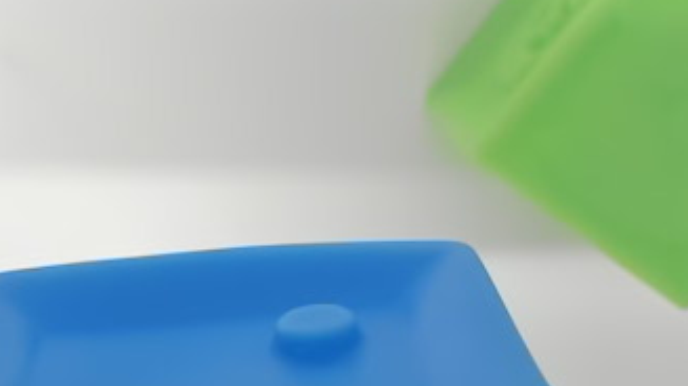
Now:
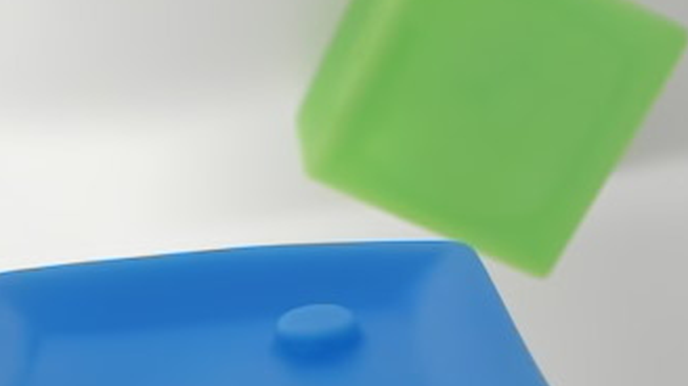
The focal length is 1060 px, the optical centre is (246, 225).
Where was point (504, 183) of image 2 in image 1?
[674, 202]
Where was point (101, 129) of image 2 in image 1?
[222, 79]
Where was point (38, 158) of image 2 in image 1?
[149, 98]
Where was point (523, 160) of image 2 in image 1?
out of view
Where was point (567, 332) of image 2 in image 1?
[654, 370]
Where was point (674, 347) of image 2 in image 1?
out of view
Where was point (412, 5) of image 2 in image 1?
out of view
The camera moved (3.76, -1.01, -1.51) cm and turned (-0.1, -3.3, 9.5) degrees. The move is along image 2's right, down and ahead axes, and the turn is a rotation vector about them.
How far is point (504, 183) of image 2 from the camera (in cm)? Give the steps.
In image 1: (674, 202)
Lens distortion: small
Corrected for the turn = (674, 202) rotated by (0.1, 3.3, -9.5) degrees = (736, 122)
Disparity in x = 736 - 504 = 232 px
Pixels from centre = 736 - 246 = 490 px
Depth = (focal length × move right - pixels from centre × move ahead) / disparity = (1060 × 3.76 - 490 × (-1.51)) / 232 = (3985.6 - (-739.9)) / 232 = 4725.5 / 232 = 20.4 cm
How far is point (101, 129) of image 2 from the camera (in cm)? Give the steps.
In image 1: (222, 79)
Lens distortion: small
Corrected for the turn = (222, 79) rotated by (0.1, 3.3, -9.5) degrees = (259, 78)
Disparity in x = 259 - 101 = 158 px
Pixels from centre = 259 - 246 = 13 px
Depth = (focal length × move right - pixels from centre × move ahead) / disparity = (1060 × 3.76 - 13 × (-1.51)) / 158 = (3985.6 - (-19.63)) / 158 = 4005.23 / 158 = 25.3 cm
